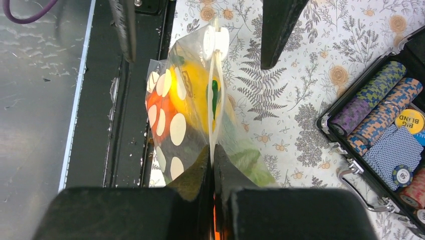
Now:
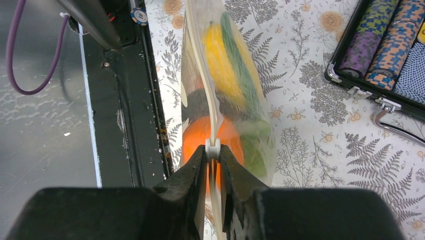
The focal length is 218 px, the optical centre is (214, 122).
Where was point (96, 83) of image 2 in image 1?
[99, 39]
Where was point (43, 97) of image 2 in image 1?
[29, 28]
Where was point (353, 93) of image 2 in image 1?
[333, 146]
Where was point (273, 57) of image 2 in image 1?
[280, 87]
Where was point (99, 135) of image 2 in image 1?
[85, 95]
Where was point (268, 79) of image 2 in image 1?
[269, 105]
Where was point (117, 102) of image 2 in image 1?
[116, 69]
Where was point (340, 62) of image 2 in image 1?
[333, 116]
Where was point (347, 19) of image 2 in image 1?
[351, 80]
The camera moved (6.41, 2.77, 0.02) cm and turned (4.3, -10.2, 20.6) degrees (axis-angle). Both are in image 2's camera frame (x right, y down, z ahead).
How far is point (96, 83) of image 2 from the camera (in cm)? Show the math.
Same point in image 1: (99, 39)
Lens distortion: small
With the camera's turn undone = (99, 39) rotated by (-4.3, 10.2, -20.6) degrees = (129, 97)
Disparity in x = 129 - 96 = 33 px
Pixels from centre = 129 - 214 = -85 px
Depth = (focal length × move right - pixels from centre × move ahead) / disparity = (218 × 6.41 - (-85) × 0.02) / 33 = (1397.38 - (-1.7)) / 33 = 1399.08 / 33 = 42.4 cm
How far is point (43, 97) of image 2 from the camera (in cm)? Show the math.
Same point in image 1: (29, 28)
Lens distortion: small
With the camera's turn undone = (29, 28) rotated by (-4.3, 10.2, -20.6) degrees = (75, 111)
Disparity in x = 75 - 43 = 32 px
Pixels from centre = 75 - 214 = -139 px
Depth = (focal length × move right - pixels from centre × move ahead) / disparity = (218 × 6.41 - (-139) × 0.02) / 32 = (1397.38 - (-2.78)) / 32 = 1400.16 / 32 = 43.8 cm
